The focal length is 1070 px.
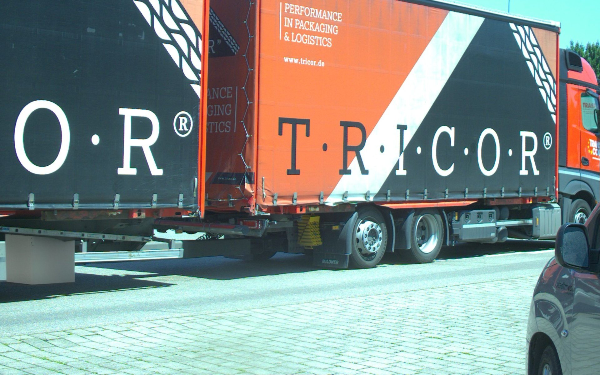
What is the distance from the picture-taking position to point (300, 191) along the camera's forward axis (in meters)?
13.8

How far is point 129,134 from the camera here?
11760 millimetres

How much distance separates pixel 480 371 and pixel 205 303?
4.43 metres

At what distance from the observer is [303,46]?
542 inches

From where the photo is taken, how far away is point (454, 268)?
605 inches

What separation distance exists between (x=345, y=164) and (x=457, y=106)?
2.72 m

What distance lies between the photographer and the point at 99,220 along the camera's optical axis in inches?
459

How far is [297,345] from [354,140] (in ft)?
21.9

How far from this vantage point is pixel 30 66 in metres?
10.8

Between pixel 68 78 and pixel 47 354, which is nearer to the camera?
pixel 47 354

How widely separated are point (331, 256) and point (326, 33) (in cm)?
300

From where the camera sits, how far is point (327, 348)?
8.09 meters

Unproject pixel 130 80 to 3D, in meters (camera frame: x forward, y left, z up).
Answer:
(11.74, 1.84, 1.12)

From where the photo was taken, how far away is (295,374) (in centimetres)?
713

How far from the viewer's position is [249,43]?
43.0ft

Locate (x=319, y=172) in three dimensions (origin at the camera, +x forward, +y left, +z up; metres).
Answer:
(14.05, -0.28, 0.15)

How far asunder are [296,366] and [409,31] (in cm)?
894

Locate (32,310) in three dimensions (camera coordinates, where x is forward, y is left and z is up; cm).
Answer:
(1044, 259, -122)

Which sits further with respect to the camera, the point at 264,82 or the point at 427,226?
the point at 427,226

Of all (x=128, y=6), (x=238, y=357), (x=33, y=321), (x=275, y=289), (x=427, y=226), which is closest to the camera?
(x=238, y=357)

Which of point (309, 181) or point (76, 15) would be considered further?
point (309, 181)

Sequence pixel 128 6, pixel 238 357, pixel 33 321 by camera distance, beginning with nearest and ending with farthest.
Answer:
pixel 238 357
pixel 33 321
pixel 128 6

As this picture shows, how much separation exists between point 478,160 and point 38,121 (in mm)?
8035
